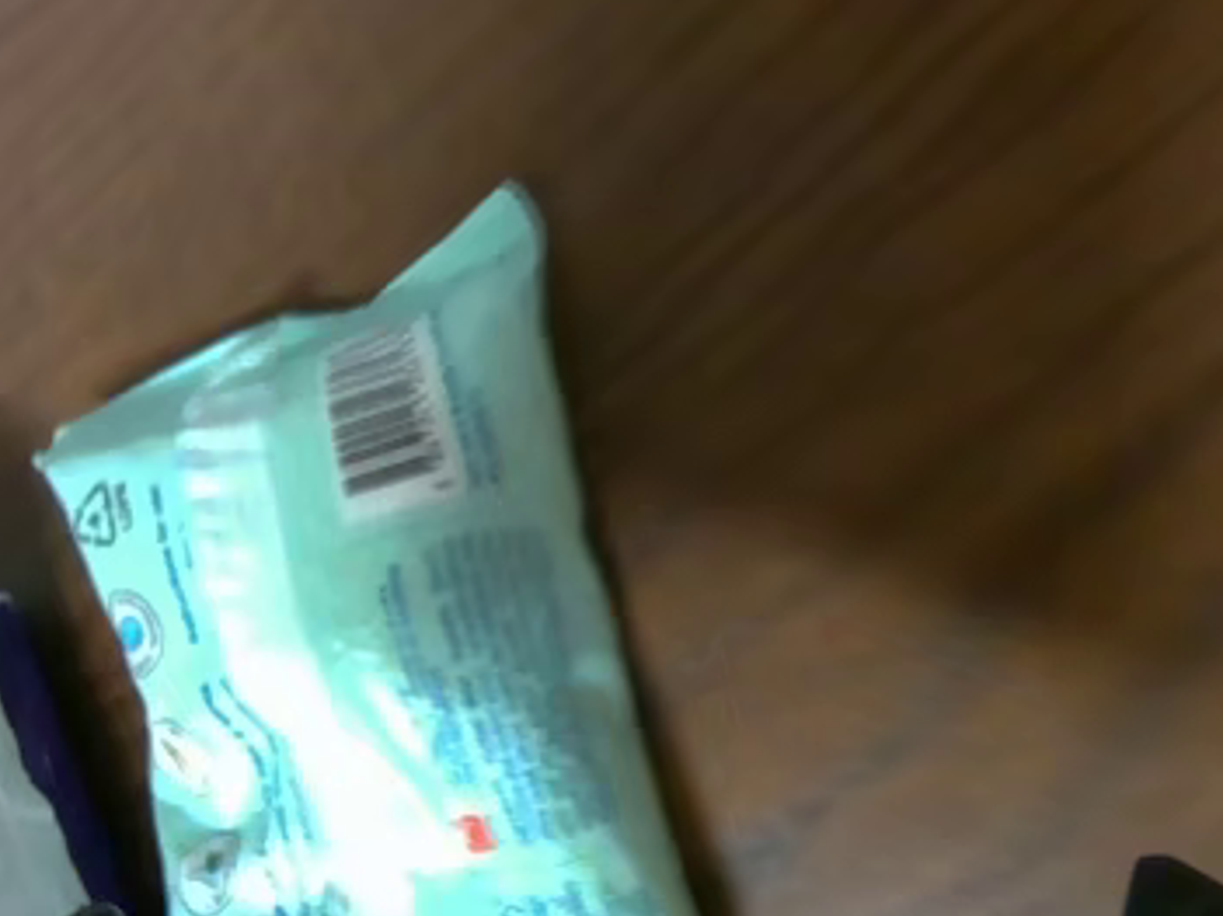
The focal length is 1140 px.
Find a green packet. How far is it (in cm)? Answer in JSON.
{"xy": [423, 750], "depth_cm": 14.4}
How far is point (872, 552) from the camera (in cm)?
15.2
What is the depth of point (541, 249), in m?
0.164
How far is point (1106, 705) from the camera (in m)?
0.143
